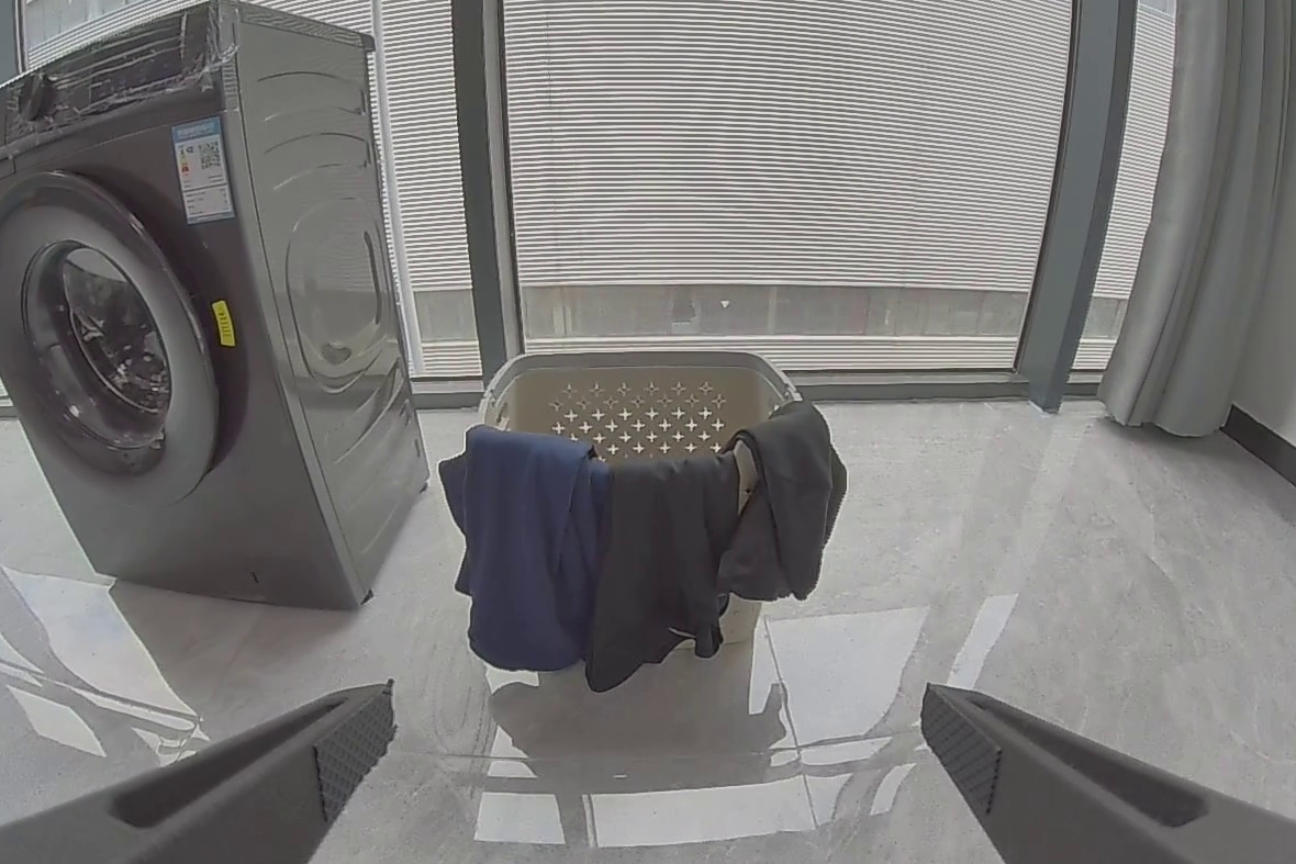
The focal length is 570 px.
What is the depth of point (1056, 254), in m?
1.310
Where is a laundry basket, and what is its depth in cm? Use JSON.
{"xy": [623, 402], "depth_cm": 84.0}
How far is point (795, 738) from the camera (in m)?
0.628
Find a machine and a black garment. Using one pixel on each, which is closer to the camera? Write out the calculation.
Machine: pixel (169, 203), depth ≈ 50.4 cm
Black garment: pixel (777, 548), depth ≈ 59.2 cm
Compare the depths: 50.4 < 59.2
Closer to the camera: machine
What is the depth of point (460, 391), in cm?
141.0
